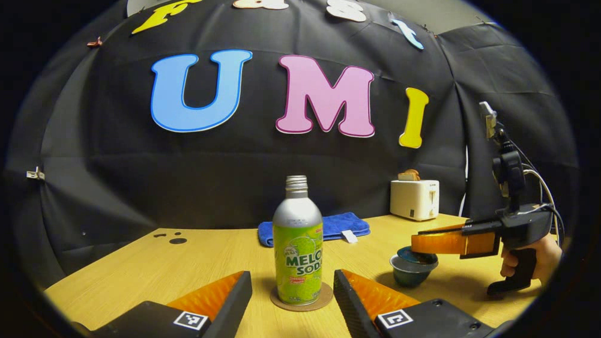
Q: Next: depth of pixel x=283, y=161 minus depth of the single round brown coaster located at x=302, y=308. In inches, please. Format: JSON
A: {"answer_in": 15.4}
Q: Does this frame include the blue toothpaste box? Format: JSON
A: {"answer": false}
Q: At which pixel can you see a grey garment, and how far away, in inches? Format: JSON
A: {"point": null, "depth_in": null}
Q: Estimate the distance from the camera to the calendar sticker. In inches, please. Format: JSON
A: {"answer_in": null}
Q: What's the camera's distance to pixel x=327, y=239? In inches, please. Format: JSON
A: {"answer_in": 19.2}
